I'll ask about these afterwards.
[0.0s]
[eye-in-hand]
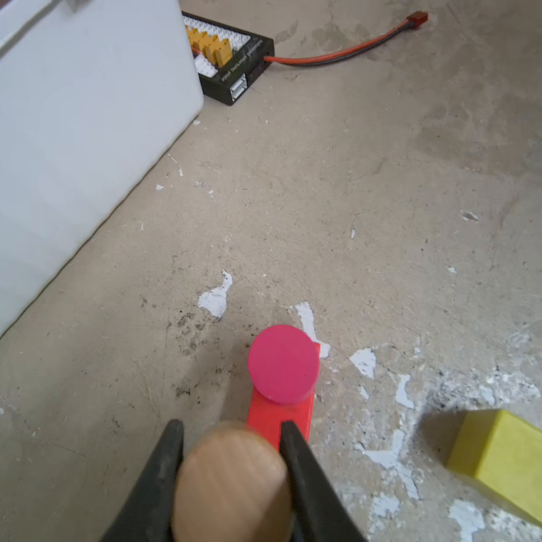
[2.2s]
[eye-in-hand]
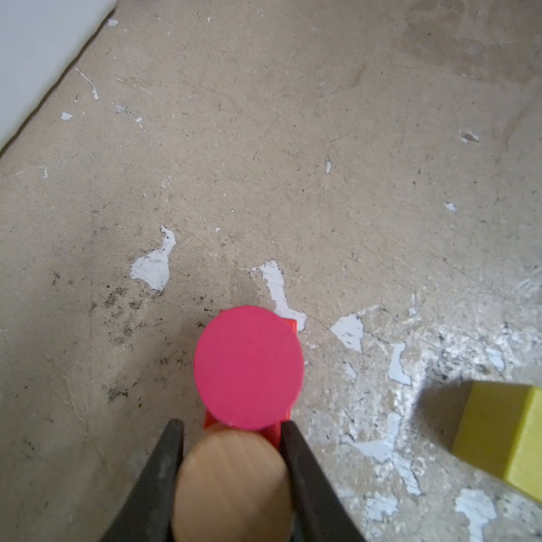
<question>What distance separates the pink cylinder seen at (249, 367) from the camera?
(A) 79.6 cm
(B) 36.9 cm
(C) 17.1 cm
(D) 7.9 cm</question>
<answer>D</answer>
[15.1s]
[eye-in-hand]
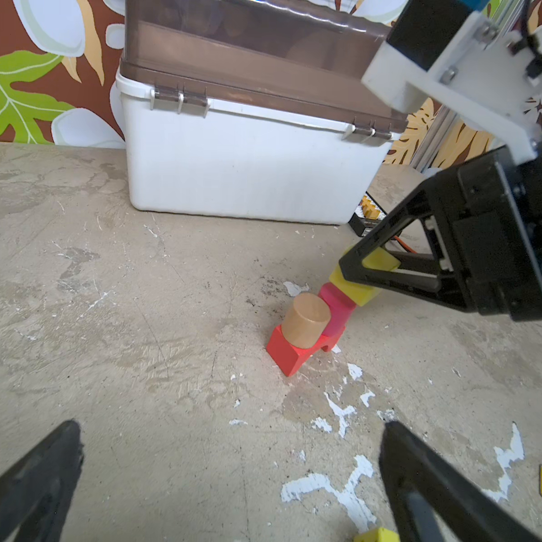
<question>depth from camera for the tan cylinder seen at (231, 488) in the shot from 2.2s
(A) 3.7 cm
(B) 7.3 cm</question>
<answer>B</answer>
